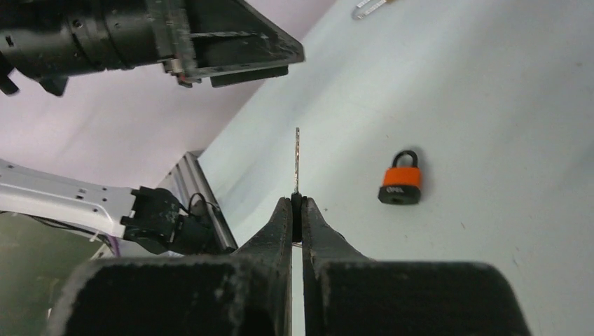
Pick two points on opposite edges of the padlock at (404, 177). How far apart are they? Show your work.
Actual size ≈ 4.1 cm
Opposite edges: (384, 176), (421, 178)
Size in pixels = √((421 - 384)² + (178 - 176)²) = 37 px
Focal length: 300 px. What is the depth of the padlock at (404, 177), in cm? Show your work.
Depth = focal length · actual size / size in pixels = 300 · 4.1 / 37 = 33.2 cm
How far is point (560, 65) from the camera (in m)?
0.326
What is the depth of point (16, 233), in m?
1.486
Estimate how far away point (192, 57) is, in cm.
19.2
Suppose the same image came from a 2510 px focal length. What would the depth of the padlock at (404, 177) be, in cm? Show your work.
Depth = focal length · actual size / size in pixels = 2510 · 4.1 / 37 = 278.1 cm
